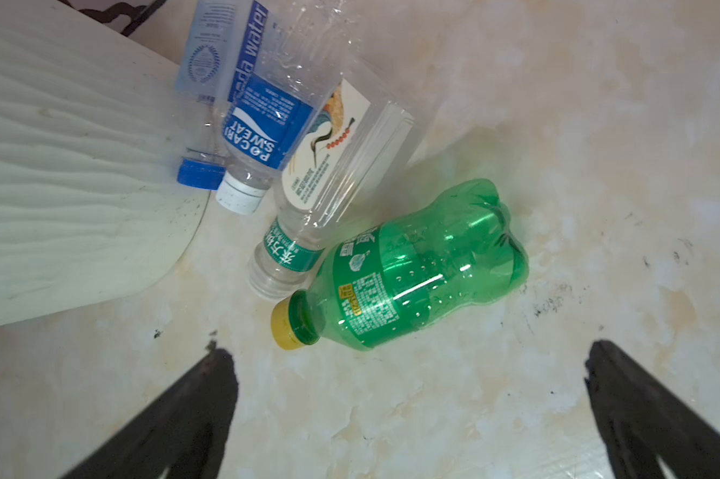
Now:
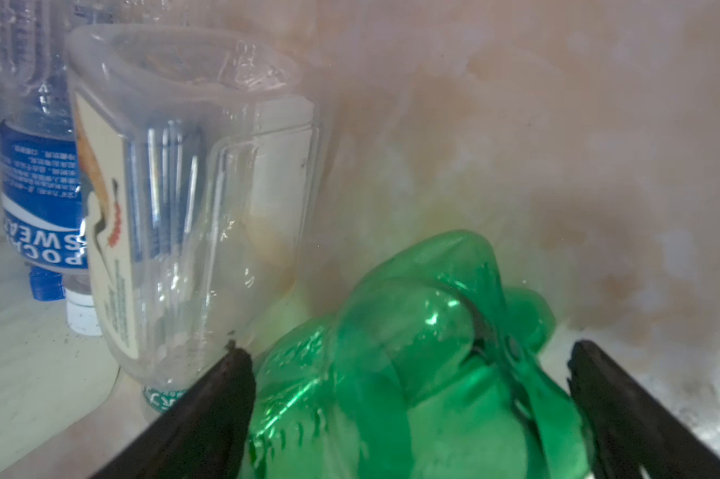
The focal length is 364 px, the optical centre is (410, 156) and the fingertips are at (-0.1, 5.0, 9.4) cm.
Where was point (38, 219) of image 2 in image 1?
[259, 129]
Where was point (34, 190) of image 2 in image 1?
[265, 113]
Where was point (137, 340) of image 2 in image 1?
[317, 199]
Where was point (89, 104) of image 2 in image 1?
[350, 84]
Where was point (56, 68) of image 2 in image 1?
[306, 60]
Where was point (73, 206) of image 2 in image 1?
[280, 128]
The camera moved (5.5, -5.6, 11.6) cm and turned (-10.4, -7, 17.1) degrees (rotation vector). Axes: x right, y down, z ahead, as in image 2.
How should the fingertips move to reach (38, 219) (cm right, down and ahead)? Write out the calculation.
In image 1: (259, 129)
Lens distortion: small
Without the rotation = (259, 129) rotated by (10.4, 7, -17.1) degrees = (295, 103)
Disparity in x = 295 − 38 = 257 px
Pixels from centre = 295 − 410 = -115 px
Depth = (focal length × move right − pixels from centre × move ahead) ÷ disparity = (364 × 5.5 − (-115) × 11.6) ÷ 257 = (2002 − (-1334)) ÷ 257 = 3336 ÷ 257 = 13.0 cm
Right of the camera ≈ -13.3 cm
Down from the camera ≈ 2.1 cm
From the fingertips = (right, down, depth) − fingertips = (-13.3, 2.1, 13.0) − (-0.1, 5.0, 9.4) = (-13.2, -2.9, 3.6) cm
Would closing now pinch that exact spot? no
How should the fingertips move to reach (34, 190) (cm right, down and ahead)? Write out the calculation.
In image 1: (265, 113)
Lens distortion: small
Without the rotation = (265, 113) rotated by (10.4, 7, -17.1) degrees = (295, 86)
Disparity in x = 295 − 34 = 261 px
Pixels from centre = 295 − 410 = -115 px
Depth = (focal length × move right − pixels from centre × move ahead) ÷ disparity = (364 × 5.5 − (-115) × 11.6) ÷ 261 = (2002 − (-1334)) ÷ 261 = 3336 ÷ 261 = 12.8 cm
Right of the camera = (x − centre x) × depth ÷ focal length = (34 − 410) × 12.8 ÷ 364 = -13.2 cm
Down from the camera = (y − centre y) × depth ÷ focal length = (190 − 156) × 12.8 ÷ 364 = 1.2 cm
From the fingertips = (right, down, depth) − fingertips = (-13.2, 1.2, 12.8) − (-0.1, 5.0, 9.4) = (-13.1, -3.8, 3.4) cm
Would closing now pinch that exact spot? no
